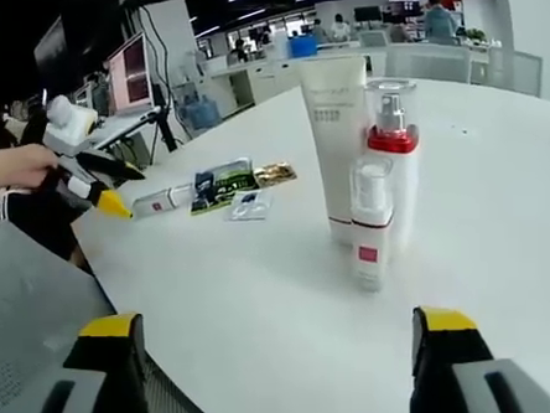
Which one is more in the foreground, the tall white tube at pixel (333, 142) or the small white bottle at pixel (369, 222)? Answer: The small white bottle, by the look of it.
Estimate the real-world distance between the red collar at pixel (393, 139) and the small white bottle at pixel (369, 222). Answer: My estimate is 63 mm.
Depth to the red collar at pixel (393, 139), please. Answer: Roughly 171 mm.
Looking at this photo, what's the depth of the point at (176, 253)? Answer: Roughly 327 mm from the viewpoint.
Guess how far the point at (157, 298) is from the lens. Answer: The point at (157, 298) sits about 266 mm away.
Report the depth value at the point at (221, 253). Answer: About 308 mm.
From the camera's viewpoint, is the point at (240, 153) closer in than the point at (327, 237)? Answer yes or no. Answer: no
